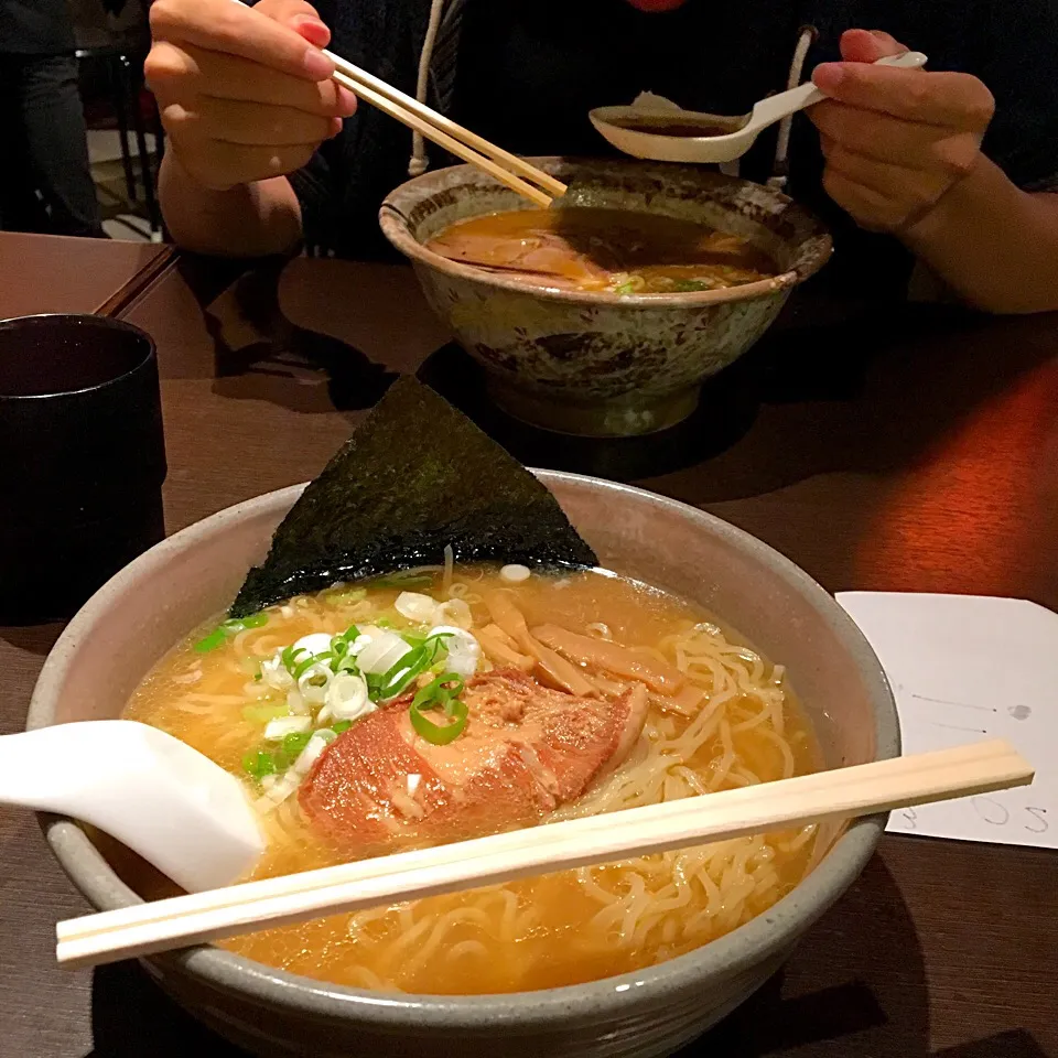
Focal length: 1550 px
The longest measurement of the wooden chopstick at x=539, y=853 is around 212 millimetres.
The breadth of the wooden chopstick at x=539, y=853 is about 10 millimetres.
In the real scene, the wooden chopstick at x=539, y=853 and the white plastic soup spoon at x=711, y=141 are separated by 342 millimetres, point to point.
